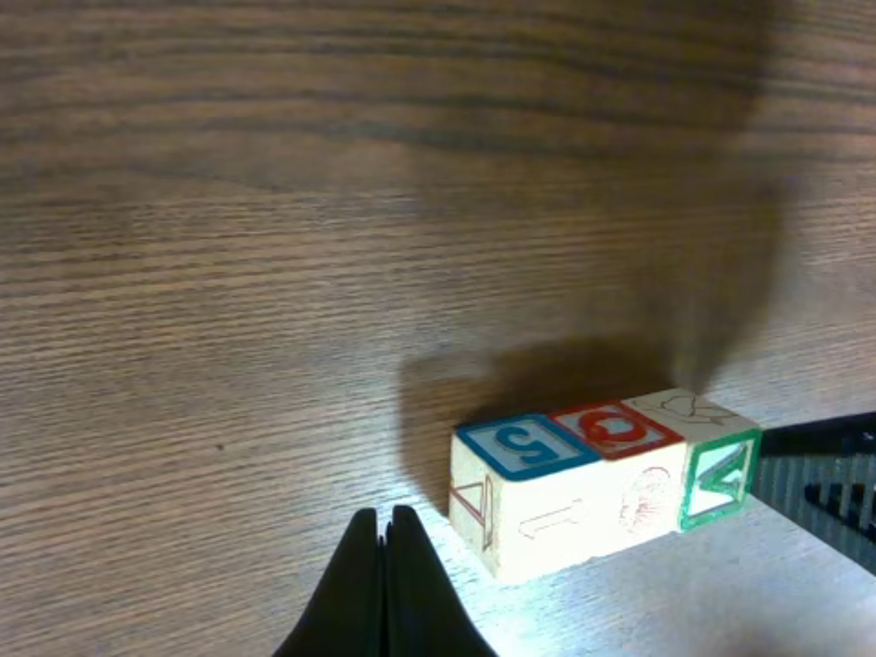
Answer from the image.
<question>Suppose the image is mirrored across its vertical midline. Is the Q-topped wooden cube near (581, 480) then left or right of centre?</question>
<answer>Left.</answer>
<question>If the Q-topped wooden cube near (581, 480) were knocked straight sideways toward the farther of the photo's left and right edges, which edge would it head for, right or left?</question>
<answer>Left.</answer>
